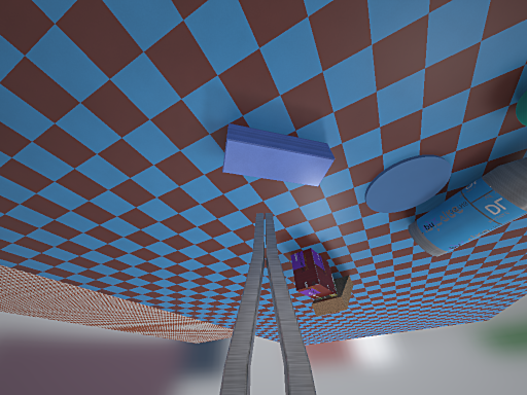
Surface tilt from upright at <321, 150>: 0°
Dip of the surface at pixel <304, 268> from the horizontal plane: 90°
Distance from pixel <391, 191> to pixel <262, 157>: 7.0 inches
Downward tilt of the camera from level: 43°
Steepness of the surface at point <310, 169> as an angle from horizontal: 0°
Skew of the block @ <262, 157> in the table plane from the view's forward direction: 73°
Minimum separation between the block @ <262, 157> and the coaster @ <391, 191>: 3.0 inches
